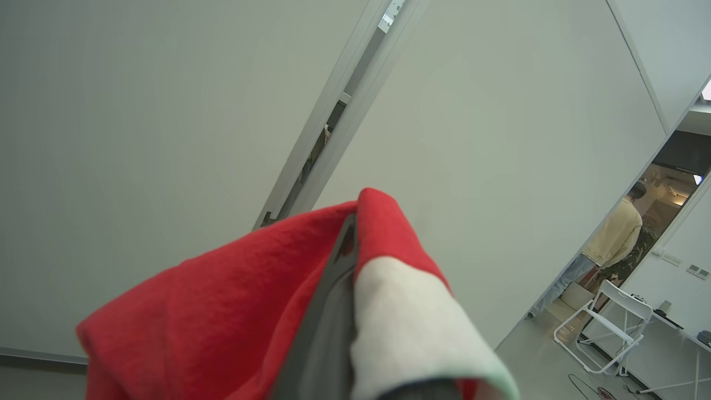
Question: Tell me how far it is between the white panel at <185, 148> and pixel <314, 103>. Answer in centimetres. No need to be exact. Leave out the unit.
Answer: 22

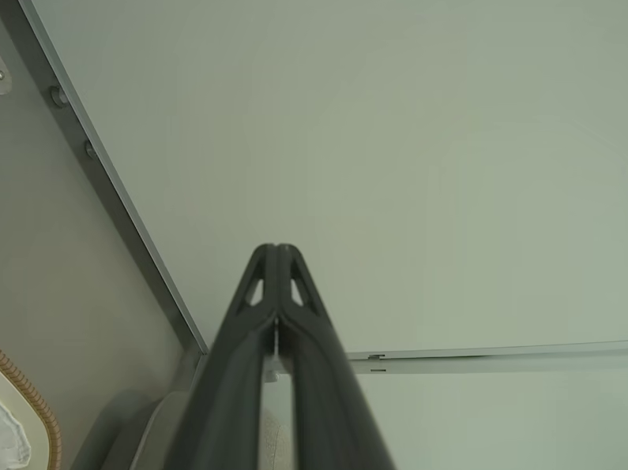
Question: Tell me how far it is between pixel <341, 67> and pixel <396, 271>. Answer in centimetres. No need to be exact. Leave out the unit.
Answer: 38

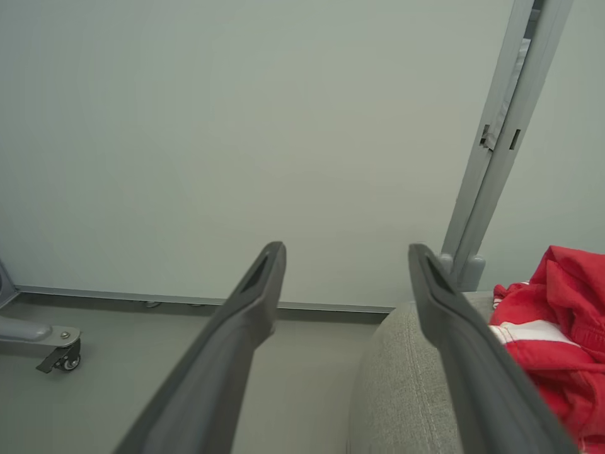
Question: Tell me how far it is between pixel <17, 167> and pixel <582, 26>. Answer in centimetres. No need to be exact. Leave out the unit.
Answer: 97

